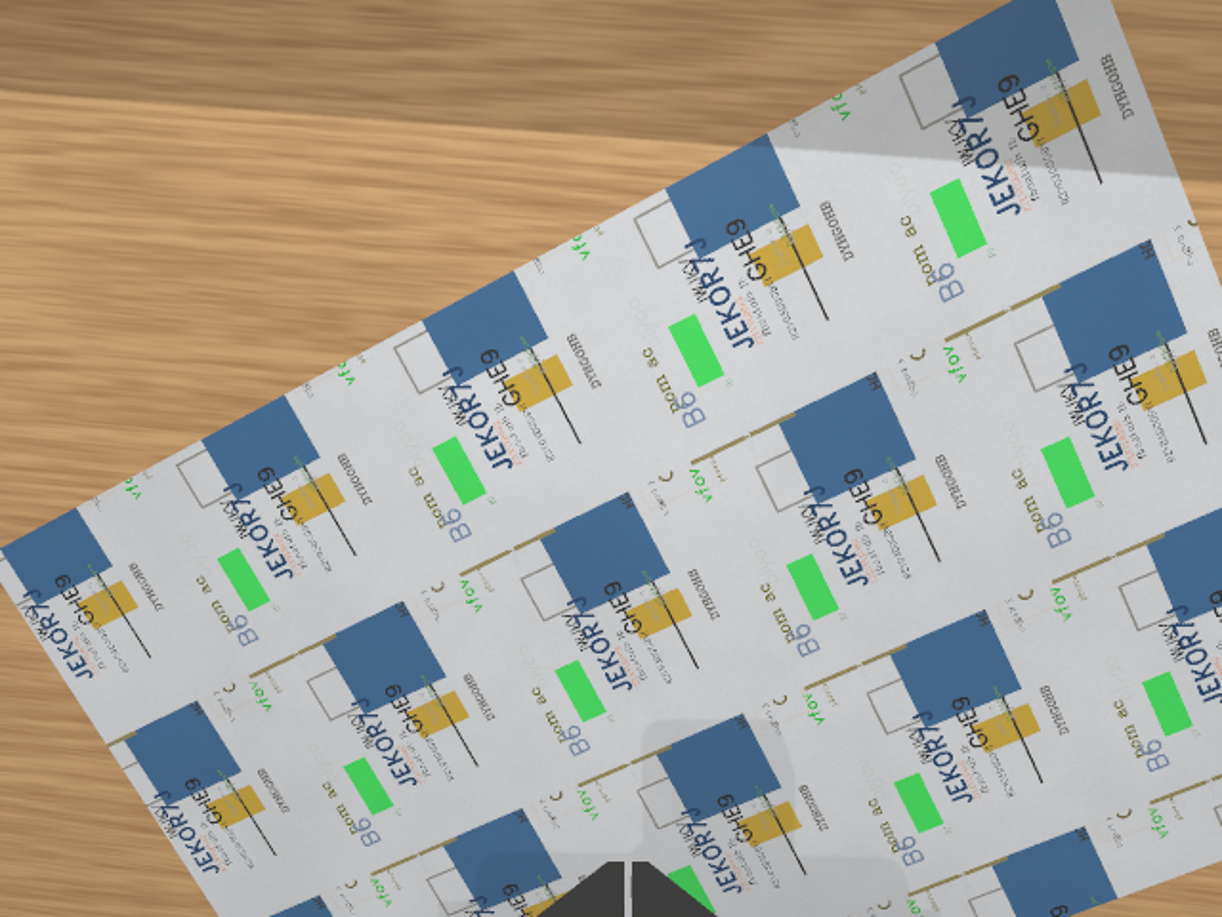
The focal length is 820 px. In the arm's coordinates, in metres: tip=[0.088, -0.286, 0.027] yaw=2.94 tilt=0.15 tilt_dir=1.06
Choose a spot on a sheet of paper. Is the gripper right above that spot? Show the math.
Sheet of paper: at (718, 541)
Where the gripper would land: (645, 619)
Error right in the image ≈ 0.018 m
Error up in the image ≈ 0.020 m
Image right, in the arm's axes = (cos(yaw), sin(yaw)) = (cos(2.94), sin(2.94)) = (-0.980, 0.200)
Image up, in the arm's axes = (-sin(yaw), cos(yaw)) = (-0.200, -0.980)
Move = error right × image right + error up × image up = 0.018 × (-0.980, 0.200) + 0.020 × (-0.200, -0.980) = (-0.022, -0.016) m
Target = tip + move = (0.088, -0.286) + (-0.022, -0.016) = (0.066, -0.302) m
Length of the move = √((-0.022)² + (-0.016)²) = 0.027 m
Lined up (within 0.02 m)? 0.027 ≥ 0.02, so no
